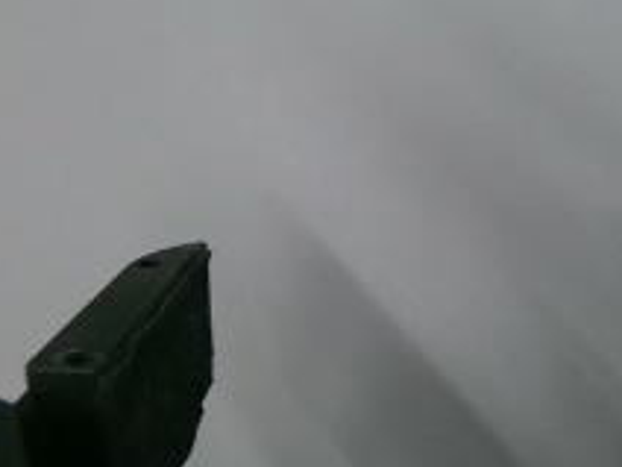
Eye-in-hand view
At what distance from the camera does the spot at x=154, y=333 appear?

7.8cm

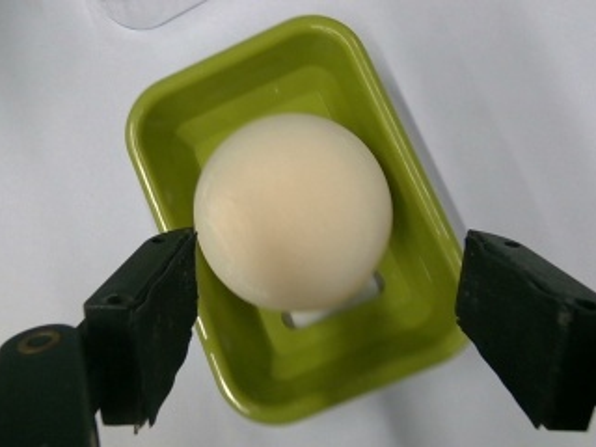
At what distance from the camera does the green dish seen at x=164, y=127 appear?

15.9cm

